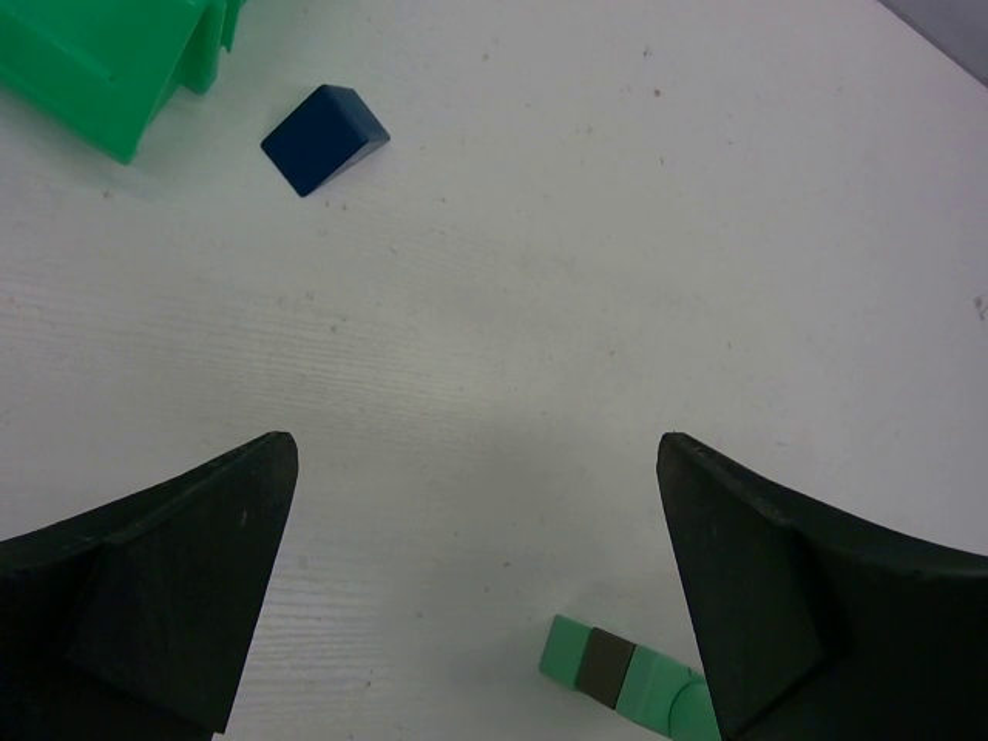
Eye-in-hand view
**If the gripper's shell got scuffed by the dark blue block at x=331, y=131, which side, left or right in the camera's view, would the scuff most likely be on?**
left

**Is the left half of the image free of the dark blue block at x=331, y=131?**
no

